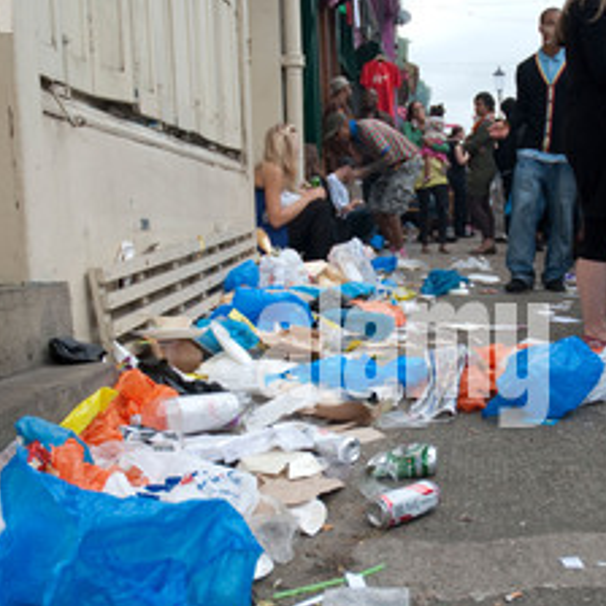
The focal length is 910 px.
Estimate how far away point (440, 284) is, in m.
7.311
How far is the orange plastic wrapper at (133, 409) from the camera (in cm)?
334.4
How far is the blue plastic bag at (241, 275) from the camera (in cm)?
656.1
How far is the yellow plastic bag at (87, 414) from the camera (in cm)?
308.0
